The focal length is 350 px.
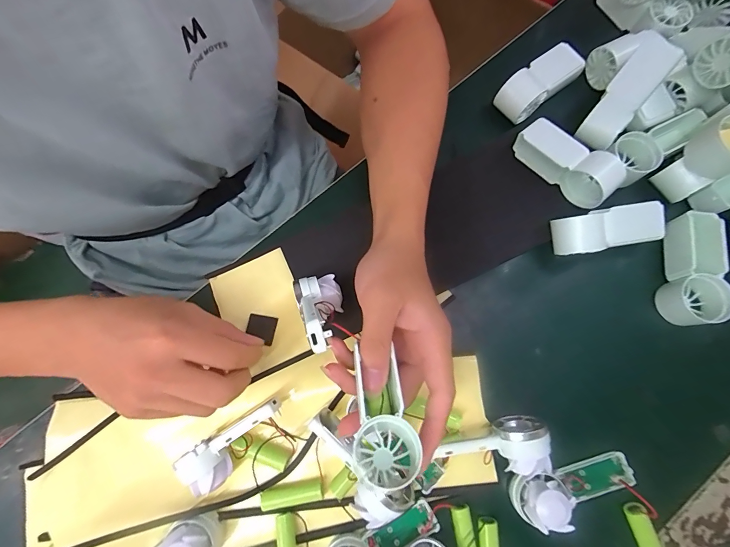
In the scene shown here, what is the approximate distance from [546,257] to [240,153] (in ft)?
1.012

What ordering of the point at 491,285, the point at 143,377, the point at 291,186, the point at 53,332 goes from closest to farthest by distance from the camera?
the point at 143,377 → the point at 53,332 → the point at 491,285 → the point at 291,186

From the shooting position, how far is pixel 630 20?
361 mm

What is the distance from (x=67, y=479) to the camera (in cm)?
29.1

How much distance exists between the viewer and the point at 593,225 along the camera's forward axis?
0.295m

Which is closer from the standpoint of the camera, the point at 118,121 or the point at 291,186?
the point at 118,121

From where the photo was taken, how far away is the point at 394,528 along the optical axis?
0.907 ft

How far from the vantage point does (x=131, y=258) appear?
0.399m

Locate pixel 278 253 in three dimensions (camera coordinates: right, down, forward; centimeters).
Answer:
(-8.3, -2.0, 33.7)

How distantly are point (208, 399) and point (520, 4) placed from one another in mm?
1008

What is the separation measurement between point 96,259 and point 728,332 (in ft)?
2.097

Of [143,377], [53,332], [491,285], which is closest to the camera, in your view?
[143,377]

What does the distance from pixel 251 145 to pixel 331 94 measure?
0.477 meters

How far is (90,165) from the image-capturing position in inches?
9.79

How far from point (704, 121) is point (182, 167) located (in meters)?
0.473

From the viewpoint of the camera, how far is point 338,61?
1071 mm

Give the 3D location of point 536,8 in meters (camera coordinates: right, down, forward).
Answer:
(0.378, -0.586, 0.776)

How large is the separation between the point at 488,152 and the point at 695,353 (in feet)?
0.836

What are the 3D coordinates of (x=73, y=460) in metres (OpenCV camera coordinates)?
(-0.246, 0.158, 0.295)

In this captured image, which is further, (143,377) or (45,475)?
(45,475)

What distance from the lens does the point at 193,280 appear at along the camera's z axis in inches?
17.02

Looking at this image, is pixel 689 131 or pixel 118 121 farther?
pixel 689 131

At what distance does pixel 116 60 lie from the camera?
0.212 m
